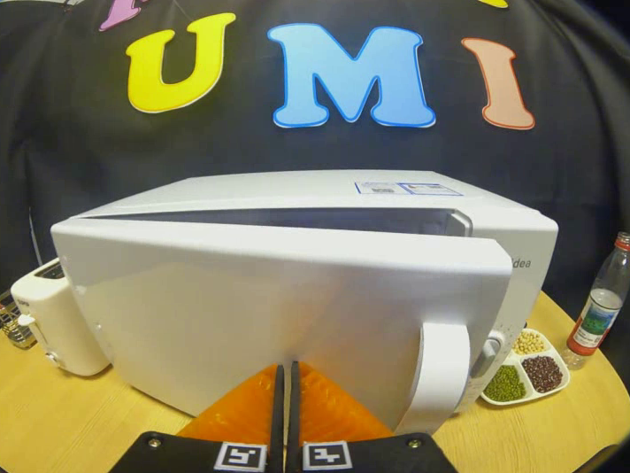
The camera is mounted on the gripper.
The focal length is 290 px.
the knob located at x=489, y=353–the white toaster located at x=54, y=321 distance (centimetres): 44
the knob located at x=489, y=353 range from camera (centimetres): 15
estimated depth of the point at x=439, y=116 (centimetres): 53
